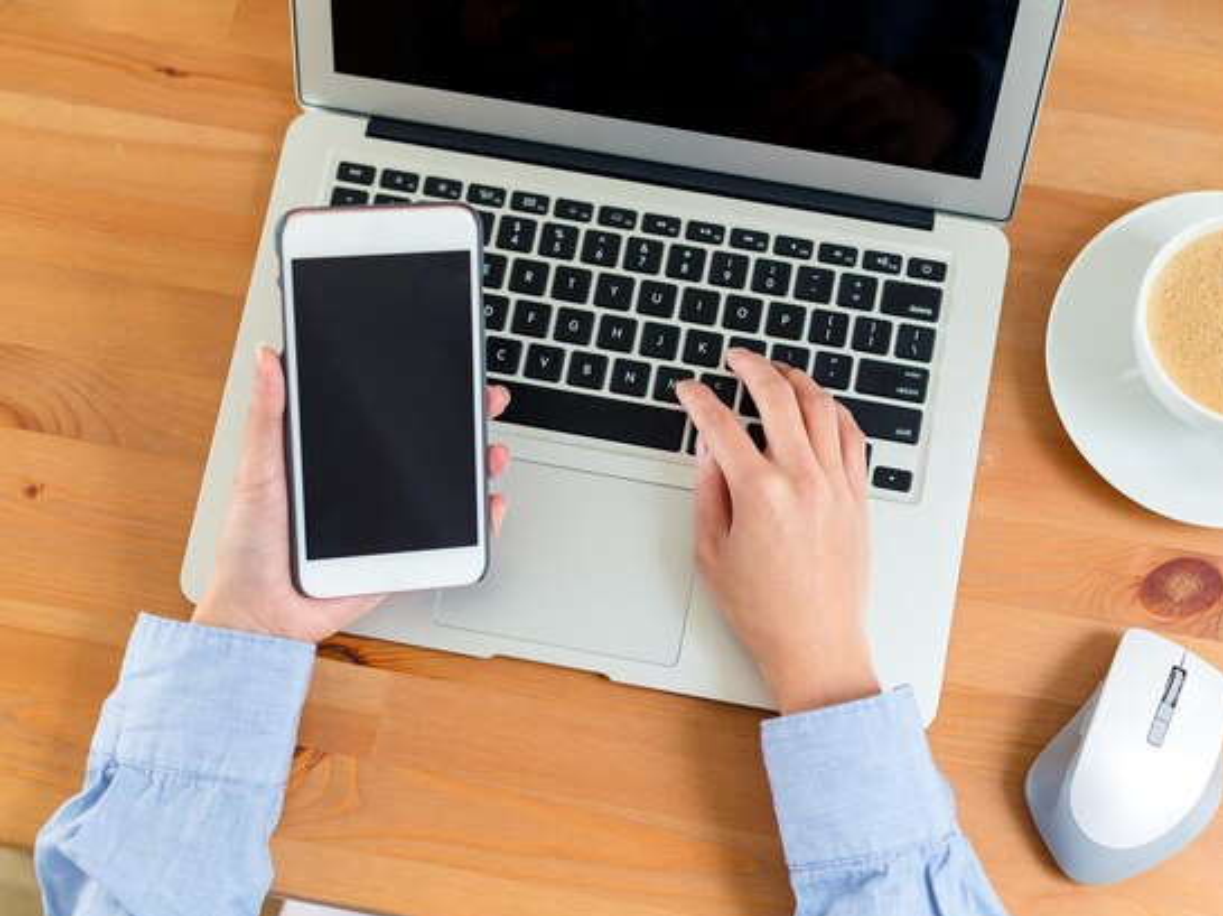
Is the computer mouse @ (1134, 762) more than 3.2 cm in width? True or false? True.
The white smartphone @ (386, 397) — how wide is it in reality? ~8.0 cm.
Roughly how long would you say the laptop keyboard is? ~26.9 cm.
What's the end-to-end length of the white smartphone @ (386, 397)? ~15.5 cm.
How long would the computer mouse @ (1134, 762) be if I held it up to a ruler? ~10.2 cm.
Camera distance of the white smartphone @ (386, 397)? ~89.3 cm.
